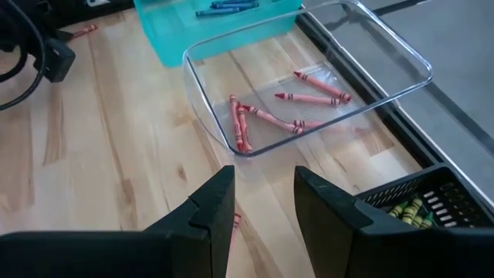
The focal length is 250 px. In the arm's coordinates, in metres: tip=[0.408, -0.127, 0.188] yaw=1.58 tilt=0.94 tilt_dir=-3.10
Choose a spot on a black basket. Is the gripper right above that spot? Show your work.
Black basket: pixel (409, 204)
Going straight down, the gripper lands at: (262, 251)
Gap right in the image ≈ 0.168 m
Gap up in the image ≈ 0.046 m
Image right, in the arm's axes = (cos(yaw), sin(yaw)) = (cos(1.58), sin(1.58)) = (-0.009, 1.000)
Image up, in the arm's axes = (-sin(yaw), cos(yaw)) = (-1.000, -0.009)
Move = gap right × image right + gap up × image up = 0.168 × (-0.009, 1.000) + 0.046 × (-1.000, -0.009) = (-0.048, 0.168) m
Target = tip + move = (0.408, -0.127) + (-0.048, 0.168) = (0.360, 0.041) m
Length of the move = √((-0.048)² + 0.168²) = 0.175 m
Lined up (within 0.02 m)? 0.175 ≥ 0.02, so no
